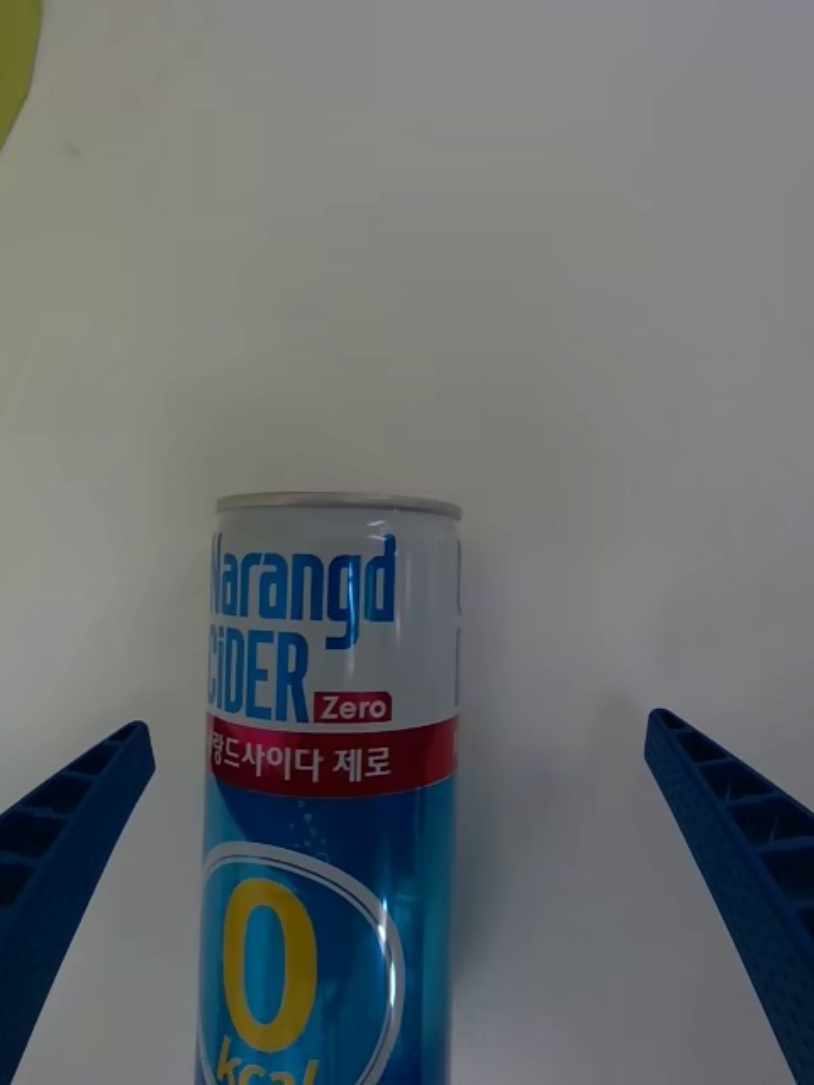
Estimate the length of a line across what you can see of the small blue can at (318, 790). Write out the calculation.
True size ≈ 4.8 cm
Endpoints: (205, 787), (452, 794)
Size in the image = sqrt((452 - 205)^2 + (794 - 787)^2) = 247 px
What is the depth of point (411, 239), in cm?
17.1
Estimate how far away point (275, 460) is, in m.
0.174
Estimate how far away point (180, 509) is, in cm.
17.7
